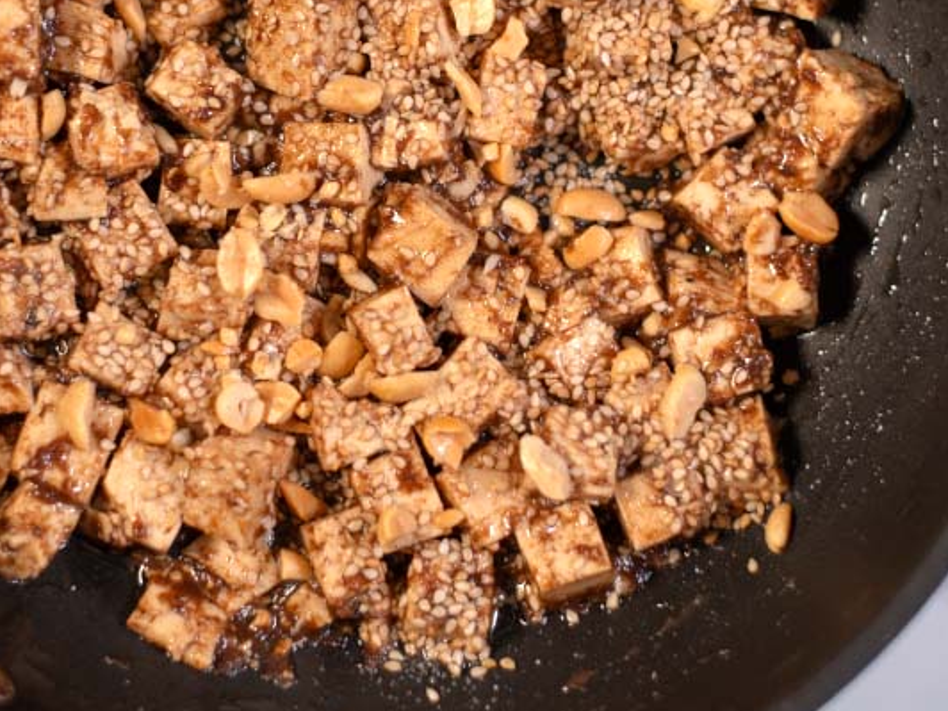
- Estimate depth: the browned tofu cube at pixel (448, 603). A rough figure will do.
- Approximately 19 inches
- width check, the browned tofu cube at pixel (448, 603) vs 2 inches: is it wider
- Nope
